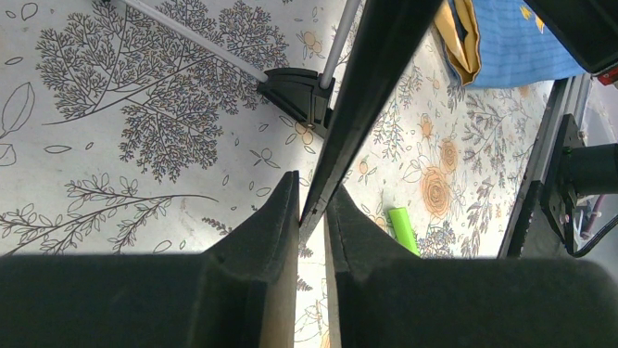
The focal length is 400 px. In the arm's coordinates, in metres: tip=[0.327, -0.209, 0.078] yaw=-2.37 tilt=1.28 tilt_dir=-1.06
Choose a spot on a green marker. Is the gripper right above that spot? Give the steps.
Green marker: pixel (399, 218)
Spot straight below the gripper: (222, 200)
Offset right in the picture ≈ 0.134 m
Offset up in the picture ≈ 0.000 m
Picture right, in the arm's axes = (cos(yaw), sin(yaw)) = (cos(-2.37), sin(-2.37)) = (-0.717, -0.697)
Picture up, in the arm's axes = (-sin(yaw), cos(yaw)) = (0.697, -0.717)
Move = offset right × picture right + offset up × picture up = 0.134 × (-0.717, -0.697) + 0.000 × (0.697, -0.717) = (-0.096, -0.093) m
Goal = tip + move = (0.327, -0.209) + (-0.096, -0.093) = (0.231, -0.302) m
Length of the move = √((-0.096)² + (-0.093)²) = 0.134 m
Lined up (within 0.02 m)? 0.134 ≥ 0.02, so no
